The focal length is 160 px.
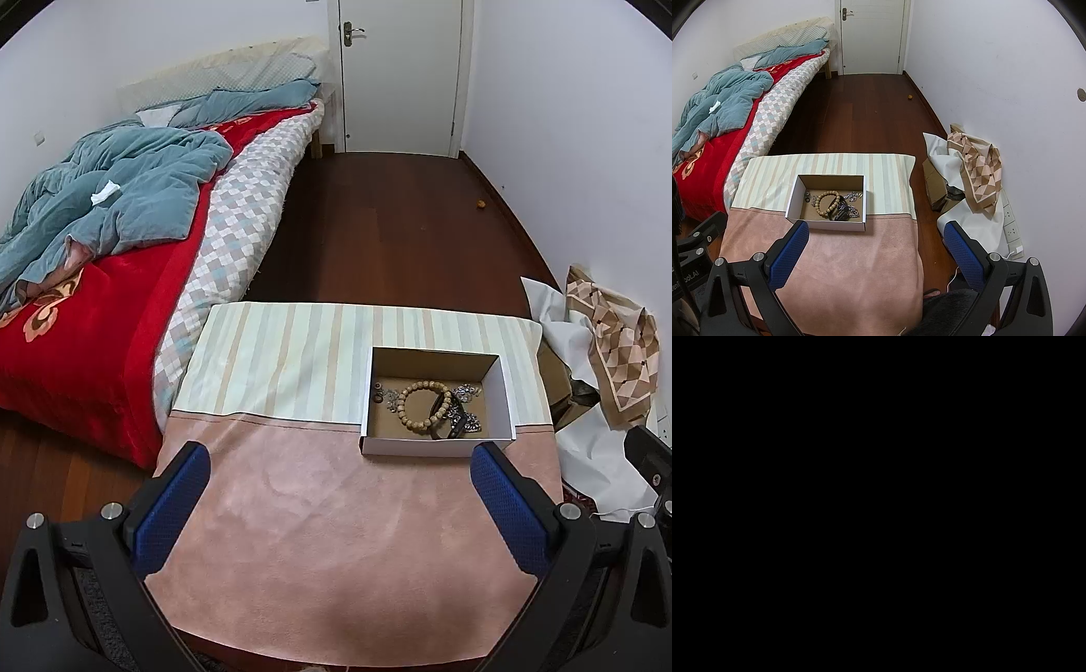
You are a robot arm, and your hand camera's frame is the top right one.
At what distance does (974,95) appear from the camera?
771mm

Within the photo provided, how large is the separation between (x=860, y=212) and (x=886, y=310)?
256mm

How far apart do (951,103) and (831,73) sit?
1.792 m

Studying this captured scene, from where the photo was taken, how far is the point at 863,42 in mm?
1684

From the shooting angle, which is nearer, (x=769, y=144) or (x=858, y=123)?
(x=769, y=144)

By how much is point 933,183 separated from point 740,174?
882mm

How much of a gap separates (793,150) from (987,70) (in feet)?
4.480

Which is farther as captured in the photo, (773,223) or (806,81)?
(806,81)

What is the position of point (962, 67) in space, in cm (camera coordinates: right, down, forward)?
(54.4, -66.0, 82.0)

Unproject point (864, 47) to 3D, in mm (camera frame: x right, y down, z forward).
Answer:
(-179, -1633, 1745)

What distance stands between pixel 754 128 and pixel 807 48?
137.0 cm

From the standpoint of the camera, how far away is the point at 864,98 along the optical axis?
1598 mm

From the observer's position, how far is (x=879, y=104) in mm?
1535

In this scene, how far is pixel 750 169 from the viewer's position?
0.455 meters

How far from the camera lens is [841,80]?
1.895 meters

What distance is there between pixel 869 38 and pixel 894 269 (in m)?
2.359

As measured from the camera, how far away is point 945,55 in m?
0.967

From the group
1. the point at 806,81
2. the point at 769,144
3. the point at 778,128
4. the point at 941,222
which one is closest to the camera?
the point at 769,144

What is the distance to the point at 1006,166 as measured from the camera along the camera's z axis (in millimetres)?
596

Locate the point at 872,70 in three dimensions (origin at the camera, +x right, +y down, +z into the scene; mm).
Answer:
(-82, -1416, 2053)

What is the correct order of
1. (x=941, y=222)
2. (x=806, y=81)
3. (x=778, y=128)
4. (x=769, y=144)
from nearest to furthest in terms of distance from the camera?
1. (x=769, y=144)
2. (x=778, y=128)
3. (x=941, y=222)
4. (x=806, y=81)

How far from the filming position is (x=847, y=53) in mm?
1787

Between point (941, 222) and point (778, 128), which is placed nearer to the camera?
point (778, 128)
